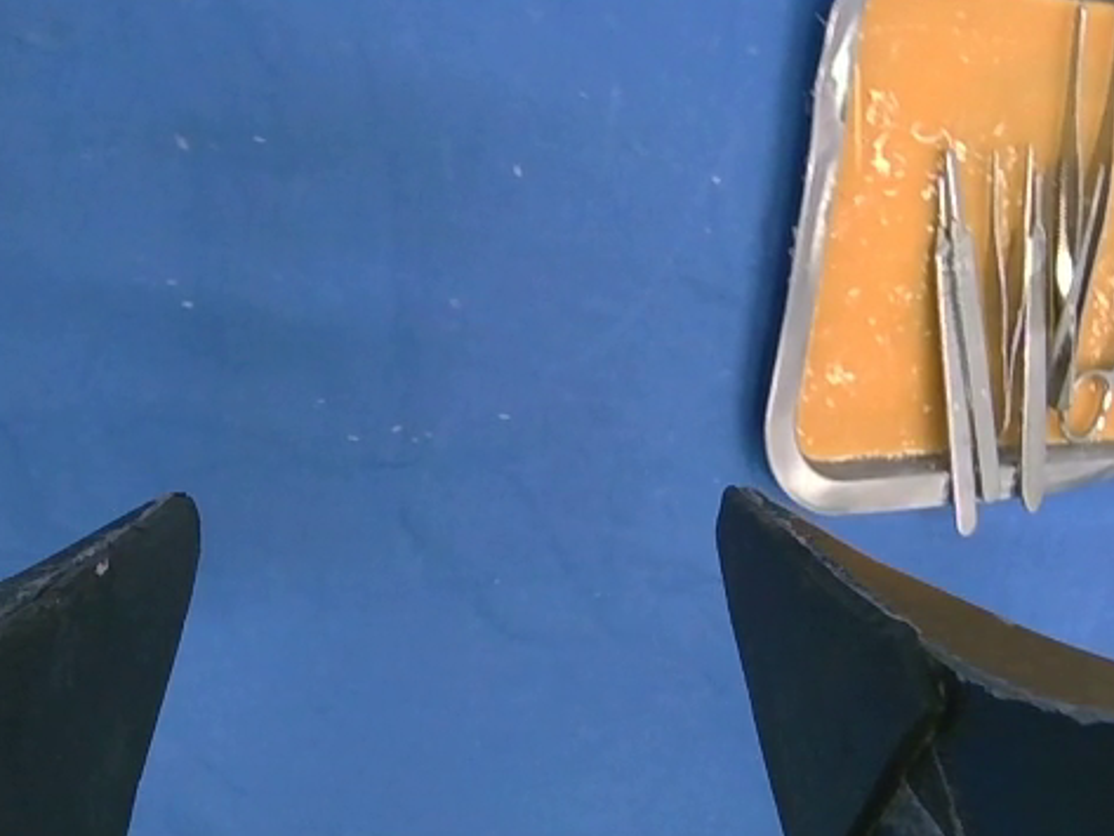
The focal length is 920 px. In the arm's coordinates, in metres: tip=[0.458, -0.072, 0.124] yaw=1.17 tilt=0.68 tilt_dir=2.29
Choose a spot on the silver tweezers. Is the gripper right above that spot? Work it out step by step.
Silver tweezers: pixel (962, 330)
Where the gripper would land: (344, 352)
Error right in the picture ~ 0.205 m
Error up in the picture ~ -0.007 m (measured in the arm's xy plane; from this camera angle, the point appears above the landing spot)
Picture right, in the arm's axes = (cos(yaw), sin(yaw)) = (cos(1.17), sin(1.17)) = (0.390, 0.921)
Picture up, in the arm's axes = (-sin(yaw), cos(yaw)) = (-0.921, 0.390)
Move = error right * picture right + error up * picture up = 0.205 * (0.390, 0.921) + (-0.007) * (-0.921, 0.390) = (0.086, 0.186) m
Goal = tip + move = (0.458, -0.072) + (0.086, 0.186) = (0.544, 0.114) m
Distance to move = sqrt(0.086**2 + 0.186**2) = 0.205 m
Lined up (within 0.02 m)? 0.205 >= 0.02, so no
